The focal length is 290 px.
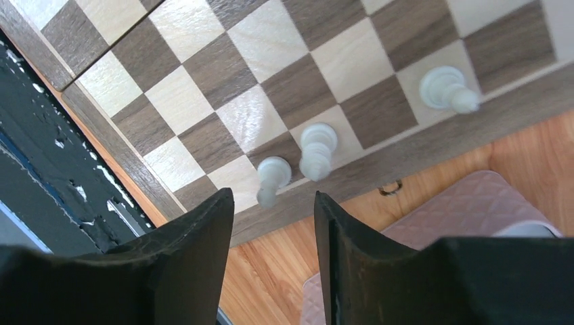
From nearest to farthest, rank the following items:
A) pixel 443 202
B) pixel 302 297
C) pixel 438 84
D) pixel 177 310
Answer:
pixel 177 310
pixel 438 84
pixel 443 202
pixel 302 297

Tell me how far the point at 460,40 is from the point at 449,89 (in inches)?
1.14

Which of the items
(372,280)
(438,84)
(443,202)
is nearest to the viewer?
(372,280)

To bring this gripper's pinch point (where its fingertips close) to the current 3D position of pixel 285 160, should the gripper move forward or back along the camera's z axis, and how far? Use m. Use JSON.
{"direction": "forward", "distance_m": 0.021}

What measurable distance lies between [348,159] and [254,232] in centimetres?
8.3

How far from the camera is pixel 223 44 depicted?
0.482 feet

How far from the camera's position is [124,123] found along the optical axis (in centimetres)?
17.6

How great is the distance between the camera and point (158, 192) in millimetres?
196

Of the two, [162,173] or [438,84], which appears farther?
[162,173]

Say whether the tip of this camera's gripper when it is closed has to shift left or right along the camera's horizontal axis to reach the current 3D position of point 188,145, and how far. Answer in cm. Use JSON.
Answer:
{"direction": "left", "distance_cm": 5.2}

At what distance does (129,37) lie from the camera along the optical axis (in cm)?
15.3

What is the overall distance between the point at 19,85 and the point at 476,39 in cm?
28.8

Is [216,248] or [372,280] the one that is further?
[216,248]

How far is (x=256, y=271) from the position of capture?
249mm

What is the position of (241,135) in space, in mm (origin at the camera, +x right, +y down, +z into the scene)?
(-24, -14, 168)

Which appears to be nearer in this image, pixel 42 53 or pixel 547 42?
pixel 547 42

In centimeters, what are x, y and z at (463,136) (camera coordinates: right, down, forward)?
(9.2, -1.3, 14.8)

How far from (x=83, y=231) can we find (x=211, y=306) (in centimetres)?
21.4

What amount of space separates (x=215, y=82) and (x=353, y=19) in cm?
7.6

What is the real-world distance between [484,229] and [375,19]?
116 millimetres

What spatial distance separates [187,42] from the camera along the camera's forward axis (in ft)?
0.49

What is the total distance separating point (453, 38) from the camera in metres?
0.13

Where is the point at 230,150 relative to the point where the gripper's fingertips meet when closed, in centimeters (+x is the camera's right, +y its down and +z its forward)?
(-2.6, -2.4, 2.4)

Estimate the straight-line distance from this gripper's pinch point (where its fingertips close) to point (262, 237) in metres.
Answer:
0.09

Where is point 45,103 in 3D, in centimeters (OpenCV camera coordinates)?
(-17.5, -4.2, 21.1)

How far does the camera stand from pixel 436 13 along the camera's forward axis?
127 mm

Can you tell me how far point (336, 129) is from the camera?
0.16 m
